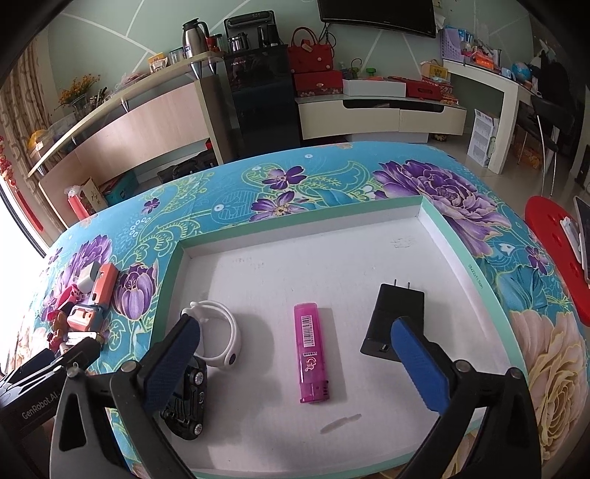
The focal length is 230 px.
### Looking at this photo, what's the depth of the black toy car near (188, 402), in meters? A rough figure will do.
roughly 0.12 meters

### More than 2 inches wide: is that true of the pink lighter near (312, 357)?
nope

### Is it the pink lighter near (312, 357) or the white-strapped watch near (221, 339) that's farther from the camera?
the white-strapped watch

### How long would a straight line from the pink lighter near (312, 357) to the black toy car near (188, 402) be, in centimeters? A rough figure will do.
roughly 10 centimeters

